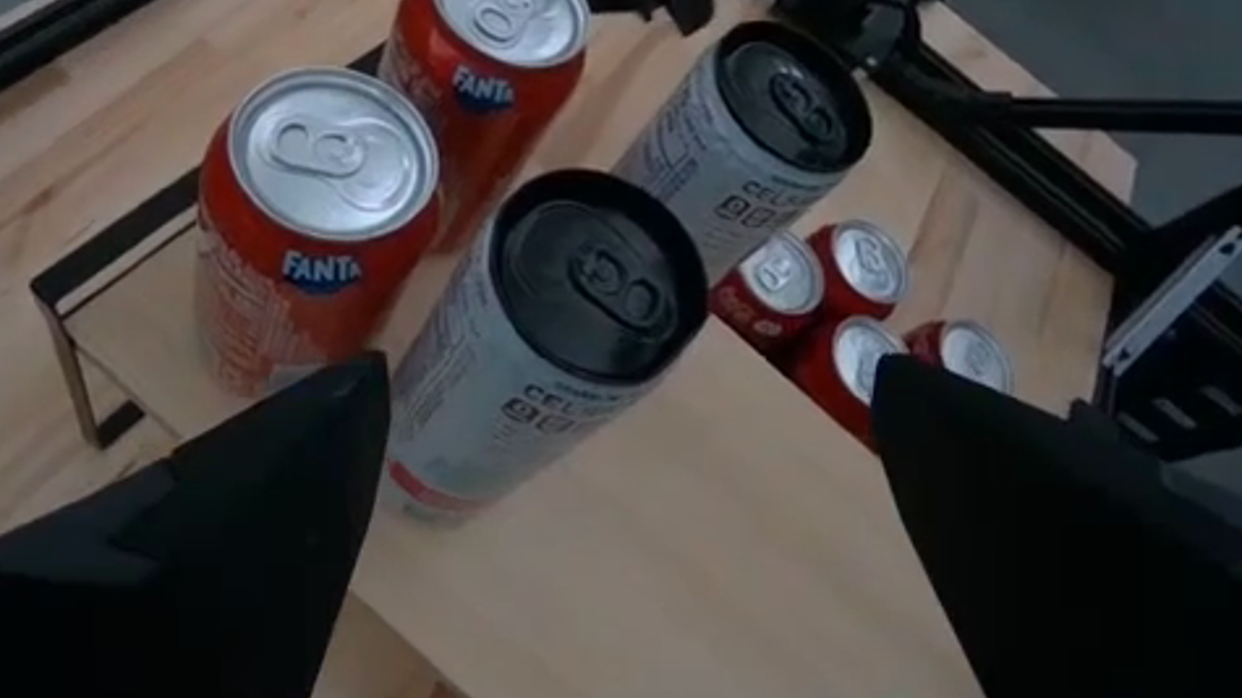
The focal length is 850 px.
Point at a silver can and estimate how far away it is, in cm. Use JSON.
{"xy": [746, 150], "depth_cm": 23.7}
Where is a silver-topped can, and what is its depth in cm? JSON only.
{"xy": [770, 294], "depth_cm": 45.1}
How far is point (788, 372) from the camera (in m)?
0.464
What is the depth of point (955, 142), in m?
0.777
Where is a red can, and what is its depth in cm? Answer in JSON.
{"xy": [485, 53], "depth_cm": 25.7}
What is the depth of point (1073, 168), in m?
0.798
